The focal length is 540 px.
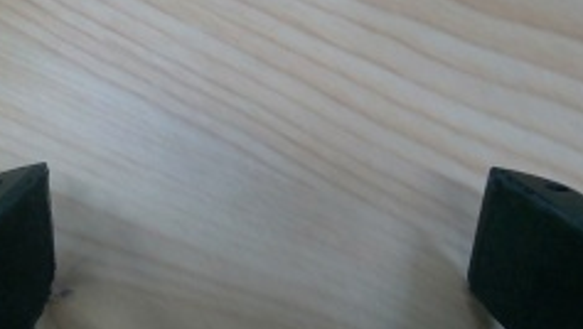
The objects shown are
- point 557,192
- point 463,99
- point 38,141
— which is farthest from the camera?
point 463,99

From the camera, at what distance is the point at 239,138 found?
11.7 centimetres

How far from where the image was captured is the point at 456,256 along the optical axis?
0.111m

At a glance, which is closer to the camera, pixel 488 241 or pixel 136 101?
pixel 488 241

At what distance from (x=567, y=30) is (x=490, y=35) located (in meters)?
0.020

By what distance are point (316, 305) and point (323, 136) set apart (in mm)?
38

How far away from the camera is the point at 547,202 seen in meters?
0.082

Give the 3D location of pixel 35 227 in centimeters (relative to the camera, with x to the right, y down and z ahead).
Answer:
(-4.0, 1.0, 7.9)

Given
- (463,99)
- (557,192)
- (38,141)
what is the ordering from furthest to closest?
(463,99) > (38,141) > (557,192)

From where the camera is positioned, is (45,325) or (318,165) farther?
(318,165)

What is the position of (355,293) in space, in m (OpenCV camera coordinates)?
(0.012, 0.025, 0.105)

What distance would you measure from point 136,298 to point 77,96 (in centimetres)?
4.9

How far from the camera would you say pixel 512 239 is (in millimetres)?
87

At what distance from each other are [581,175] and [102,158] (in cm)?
10.3

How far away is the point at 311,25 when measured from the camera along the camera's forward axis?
136mm

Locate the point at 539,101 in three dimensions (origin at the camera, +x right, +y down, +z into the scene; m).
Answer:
(0.056, -0.014, 0.133)

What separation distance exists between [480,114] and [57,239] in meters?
0.097

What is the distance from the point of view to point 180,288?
10.0 cm

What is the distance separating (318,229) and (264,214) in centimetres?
1.1

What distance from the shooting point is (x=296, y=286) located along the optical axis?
10.4cm

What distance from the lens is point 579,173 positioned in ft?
0.410

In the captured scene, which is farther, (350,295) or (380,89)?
(380,89)

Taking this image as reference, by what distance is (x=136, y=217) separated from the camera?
0.105 m
